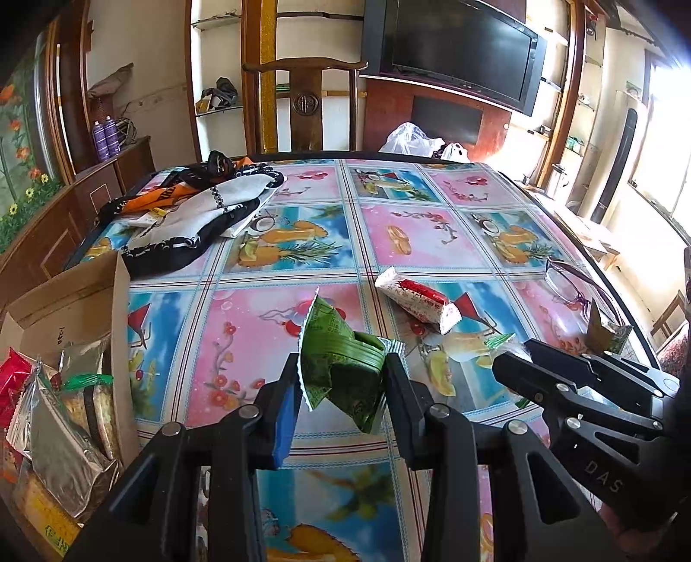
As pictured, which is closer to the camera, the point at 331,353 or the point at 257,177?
the point at 331,353

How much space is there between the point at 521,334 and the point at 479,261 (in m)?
0.099

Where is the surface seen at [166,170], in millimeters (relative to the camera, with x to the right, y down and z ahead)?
(-359, -244, 406)

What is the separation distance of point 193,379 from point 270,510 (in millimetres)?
102

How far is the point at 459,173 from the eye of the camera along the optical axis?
45.0cm

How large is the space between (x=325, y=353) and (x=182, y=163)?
5.405 ft

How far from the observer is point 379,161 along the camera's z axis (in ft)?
1.538

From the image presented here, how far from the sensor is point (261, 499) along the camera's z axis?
0.111 meters

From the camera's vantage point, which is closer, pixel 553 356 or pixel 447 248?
pixel 553 356

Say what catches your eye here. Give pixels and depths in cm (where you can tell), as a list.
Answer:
- wooden chair (305, 100): 78.8 cm
- dark television (462, 48)
- crumpled green snack packet (341, 368): 10.3 cm
- open cardboard box (69, 303)
- table (277, 329): 19.4 cm

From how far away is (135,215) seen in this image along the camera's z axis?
0.296 meters

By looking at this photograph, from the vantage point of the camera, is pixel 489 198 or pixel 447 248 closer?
pixel 447 248

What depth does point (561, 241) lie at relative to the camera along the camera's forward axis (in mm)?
298

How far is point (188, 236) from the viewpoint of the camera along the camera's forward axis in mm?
230

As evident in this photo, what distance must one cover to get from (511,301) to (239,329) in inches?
9.89

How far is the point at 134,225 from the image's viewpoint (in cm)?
28.0

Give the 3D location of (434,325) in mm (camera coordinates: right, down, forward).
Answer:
(69, 26, 193)

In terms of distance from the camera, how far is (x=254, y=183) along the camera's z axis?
0.968 feet
